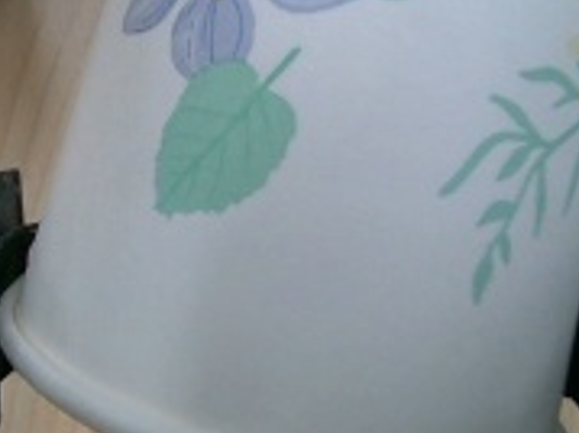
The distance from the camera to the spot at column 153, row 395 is 5.8 cm.
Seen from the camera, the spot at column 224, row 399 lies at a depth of 5.7 cm.
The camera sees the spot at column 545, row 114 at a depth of 6.1 cm.
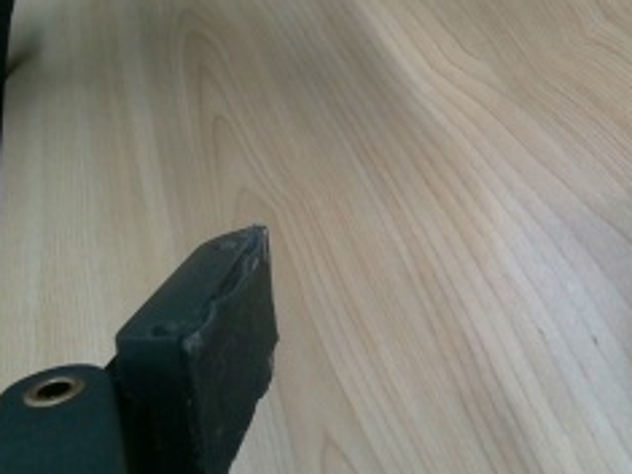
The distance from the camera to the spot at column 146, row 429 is 7.0 cm.
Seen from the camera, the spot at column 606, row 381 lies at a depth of 17.2 cm.
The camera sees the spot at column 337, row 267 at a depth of 23.5 cm.
